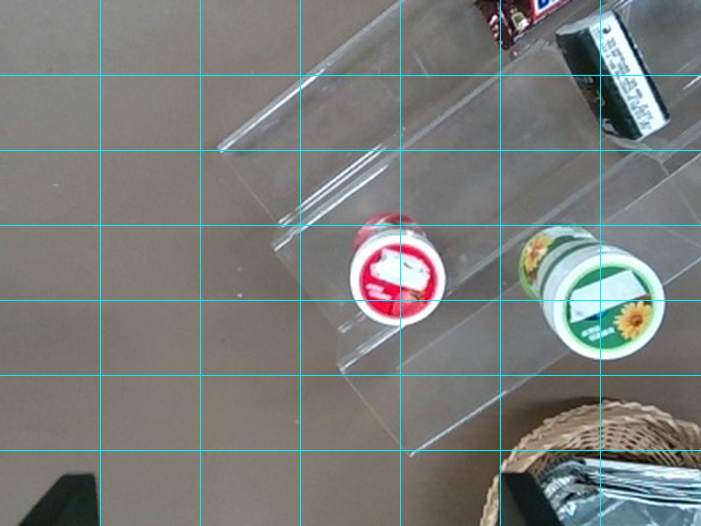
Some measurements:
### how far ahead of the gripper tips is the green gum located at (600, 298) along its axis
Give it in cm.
17.8 cm.

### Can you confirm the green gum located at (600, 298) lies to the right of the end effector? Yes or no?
Yes.

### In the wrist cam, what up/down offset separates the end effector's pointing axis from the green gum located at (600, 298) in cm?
Up 0.4 cm.

